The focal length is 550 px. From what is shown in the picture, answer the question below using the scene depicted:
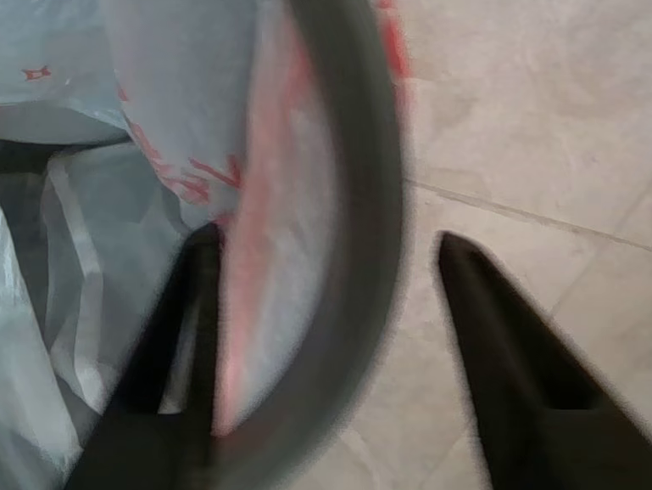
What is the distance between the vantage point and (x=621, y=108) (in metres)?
0.41

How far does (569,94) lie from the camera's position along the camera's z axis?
0.41 meters

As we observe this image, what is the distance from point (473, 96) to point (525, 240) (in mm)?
142

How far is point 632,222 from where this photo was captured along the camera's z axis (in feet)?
1.55

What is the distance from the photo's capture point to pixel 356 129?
0.11 metres

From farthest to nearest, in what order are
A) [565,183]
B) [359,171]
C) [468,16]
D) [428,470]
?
[428,470] > [565,183] > [468,16] > [359,171]

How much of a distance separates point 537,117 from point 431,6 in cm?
11.7

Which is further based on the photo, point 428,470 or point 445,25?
point 428,470

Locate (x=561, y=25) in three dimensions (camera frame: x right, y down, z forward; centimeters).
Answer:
(15.5, -14.4, 37.6)

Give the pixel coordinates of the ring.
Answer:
[357,216]

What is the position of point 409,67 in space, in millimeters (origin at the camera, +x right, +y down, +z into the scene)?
(56, -121, 383)

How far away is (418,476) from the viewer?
2.149 feet

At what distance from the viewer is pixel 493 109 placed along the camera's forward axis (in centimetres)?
40.6

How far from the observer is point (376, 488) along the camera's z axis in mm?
657

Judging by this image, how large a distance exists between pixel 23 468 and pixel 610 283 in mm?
493

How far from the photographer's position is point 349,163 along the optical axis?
0.11m

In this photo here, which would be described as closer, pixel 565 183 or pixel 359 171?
pixel 359 171

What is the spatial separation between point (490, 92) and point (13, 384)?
1.138ft
